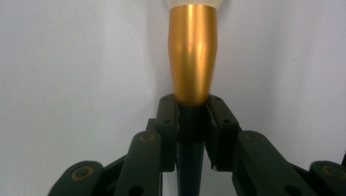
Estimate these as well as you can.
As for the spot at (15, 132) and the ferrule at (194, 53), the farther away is the spot at (15, 132).
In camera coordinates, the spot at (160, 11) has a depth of 10.2 cm.
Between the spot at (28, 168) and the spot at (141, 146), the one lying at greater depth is the spot at (28, 168).
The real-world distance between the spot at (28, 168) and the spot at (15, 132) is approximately 2.4 cm.
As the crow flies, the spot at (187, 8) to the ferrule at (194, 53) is 2.0 cm.
